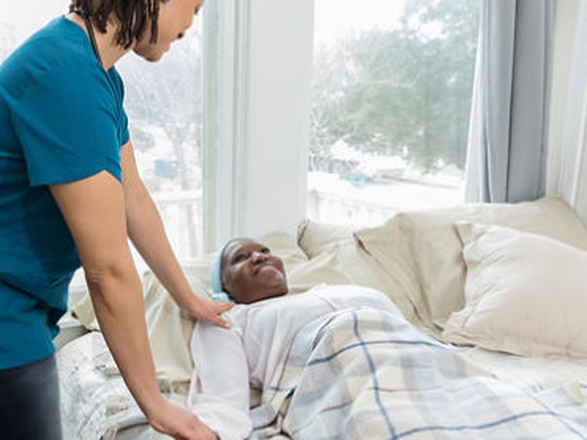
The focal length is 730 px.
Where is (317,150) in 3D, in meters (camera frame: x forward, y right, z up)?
(2.58, 0.07, 0.24)

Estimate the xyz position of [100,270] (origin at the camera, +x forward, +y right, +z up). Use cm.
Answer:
(98, -27, -7)

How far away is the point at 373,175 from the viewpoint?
2.71 meters

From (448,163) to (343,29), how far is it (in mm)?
661

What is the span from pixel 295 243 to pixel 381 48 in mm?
744

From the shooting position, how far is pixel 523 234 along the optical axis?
7.66ft

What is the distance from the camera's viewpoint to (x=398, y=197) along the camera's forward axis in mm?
2778

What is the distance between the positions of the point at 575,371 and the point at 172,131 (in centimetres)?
125

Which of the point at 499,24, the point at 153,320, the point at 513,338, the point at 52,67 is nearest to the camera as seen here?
the point at 52,67

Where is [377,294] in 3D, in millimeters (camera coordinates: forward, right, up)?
(1906, 194, -182)

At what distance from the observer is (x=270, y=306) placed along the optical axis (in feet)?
5.84

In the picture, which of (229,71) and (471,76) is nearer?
(229,71)

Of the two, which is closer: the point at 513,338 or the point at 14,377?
the point at 14,377

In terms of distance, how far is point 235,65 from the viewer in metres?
2.24

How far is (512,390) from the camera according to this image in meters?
1.47

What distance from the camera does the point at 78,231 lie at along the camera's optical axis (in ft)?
3.20

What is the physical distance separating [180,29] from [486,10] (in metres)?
1.70

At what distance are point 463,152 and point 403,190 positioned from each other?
26 cm

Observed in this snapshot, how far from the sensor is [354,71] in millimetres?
2559

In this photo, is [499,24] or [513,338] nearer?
[513,338]

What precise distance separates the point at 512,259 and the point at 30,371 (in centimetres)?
151

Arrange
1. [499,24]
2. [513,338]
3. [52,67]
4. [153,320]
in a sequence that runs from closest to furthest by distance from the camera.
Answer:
[52,67]
[153,320]
[513,338]
[499,24]

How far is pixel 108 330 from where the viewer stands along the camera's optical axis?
3.40 ft
